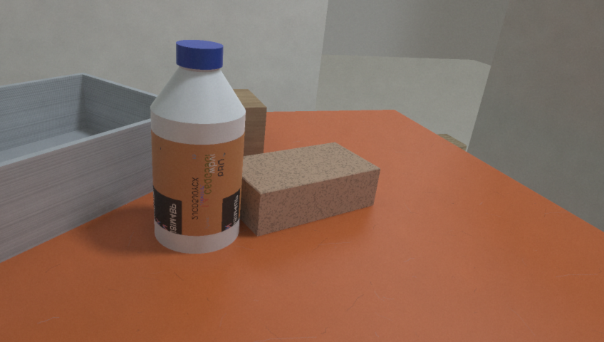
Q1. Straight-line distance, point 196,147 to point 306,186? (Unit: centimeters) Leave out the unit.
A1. 10

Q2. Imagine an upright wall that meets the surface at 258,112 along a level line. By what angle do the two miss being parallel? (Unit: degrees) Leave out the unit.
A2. 0

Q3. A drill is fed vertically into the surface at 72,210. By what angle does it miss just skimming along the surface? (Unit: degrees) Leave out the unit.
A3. 0

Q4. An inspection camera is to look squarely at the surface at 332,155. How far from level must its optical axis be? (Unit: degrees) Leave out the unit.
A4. 90

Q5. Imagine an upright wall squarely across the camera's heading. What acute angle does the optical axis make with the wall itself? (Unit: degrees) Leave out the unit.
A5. 65

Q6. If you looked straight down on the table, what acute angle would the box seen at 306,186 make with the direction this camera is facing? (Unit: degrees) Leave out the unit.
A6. 53

